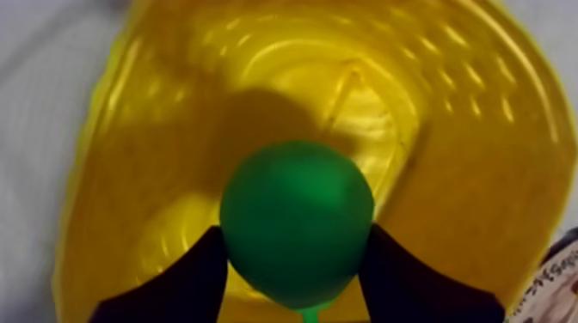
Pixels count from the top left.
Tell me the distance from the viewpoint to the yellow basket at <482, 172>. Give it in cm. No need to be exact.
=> 15
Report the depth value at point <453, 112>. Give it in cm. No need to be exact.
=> 18
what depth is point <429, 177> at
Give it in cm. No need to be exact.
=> 19
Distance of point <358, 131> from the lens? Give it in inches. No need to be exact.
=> 8
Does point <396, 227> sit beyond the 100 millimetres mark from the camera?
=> Yes
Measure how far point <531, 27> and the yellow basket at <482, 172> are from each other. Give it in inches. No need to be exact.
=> 6
